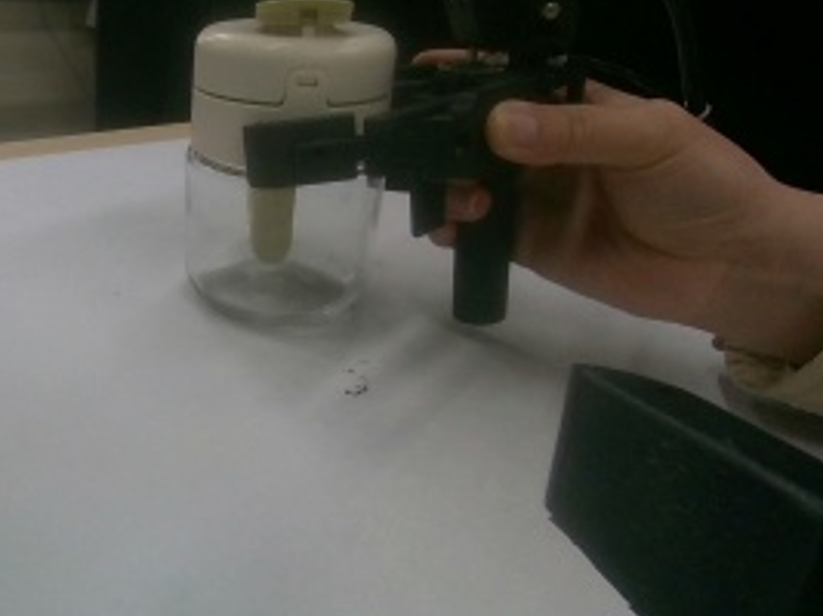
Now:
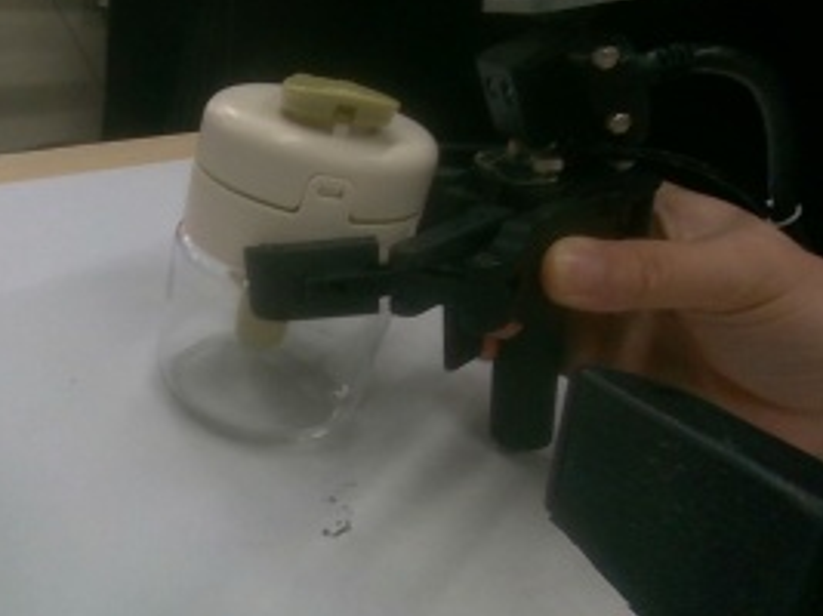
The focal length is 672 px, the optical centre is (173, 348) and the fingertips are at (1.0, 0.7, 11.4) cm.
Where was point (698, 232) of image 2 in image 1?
[619, 104]
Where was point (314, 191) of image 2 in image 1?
[294, 84]
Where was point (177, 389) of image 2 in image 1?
[204, 288]
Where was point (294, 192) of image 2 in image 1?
[277, 88]
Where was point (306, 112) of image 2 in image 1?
[277, 22]
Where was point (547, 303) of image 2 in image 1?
[491, 156]
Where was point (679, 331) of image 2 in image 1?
[604, 200]
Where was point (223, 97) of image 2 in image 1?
[209, 29]
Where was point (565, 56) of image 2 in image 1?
out of view
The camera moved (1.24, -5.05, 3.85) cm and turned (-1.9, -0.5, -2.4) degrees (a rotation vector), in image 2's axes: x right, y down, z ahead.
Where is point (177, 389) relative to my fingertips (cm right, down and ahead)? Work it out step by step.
Same point in image 1: (204, 288)
Lens distortion: small
Without the rotation = (204, 288) rotated by (1.9, 0.5, 2.4) degrees = (213, 267)
Parallax in y = 267 − 389 = -122 px
Pixels from centre = 267 − 348 = -81 px
Depth = (focal length × move down − pixels from centre × move ahead) / parallax = (672 × (-5.05) − (-81) × 3.85) / (-122) = (-3393.6 − (-311.85)) / (-122) = -3081.75 / (-122) = 25.3 cm
Right of the camera = (x − centre x) × depth / focal length = (177 − 173) × 25.3 / 672 = 0.2 cm
Down from the camera = (y − centre y) × depth / focal length = (389 − 348) × 25.3 / 672 = 1.5 cm
Offset = (right, down, depth) − fingertips = (0.2, 1.5, 25.3) − (1.0, 0.7, 11.4) = (-0.8, 0.8, 13.9) cm
Between the fingers? no
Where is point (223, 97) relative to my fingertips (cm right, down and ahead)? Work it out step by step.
Same point in image 1: (209, 29)
Lens distortion: small
Without the rotation = (209, 29) rotated by (1.9, 0.5, 2.4) degrees = (230, 3)
Parallax in y = 3 − 97 = -94 px
Pixels from centre = 3 − 348 = -345 px
Depth = (focal length × move down − pixels from centre × move ahead) / parallax = (672 × (-5.05) − (-345) × 3.85) / (-94) = (-3393.6 − (-1328.25)) / (-94) = -2065.35 / (-94) = 22.0 cm
Right of the camera = (x − centre x) × depth / focal length = (223 − 173) × 22.0 / 672 = 1.6 cm
Down from the camera = (y − centre y) × depth / focal length = (97 − 348) × 22.0 / 672 = -8.2 cm
Offset = (right, down, depth) − fingertips = (1.6, -8.2, 22.0) − (1.0, 0.7, 11.4) = (0.6, -8.9, 10.6) cm
Between the fingers? no
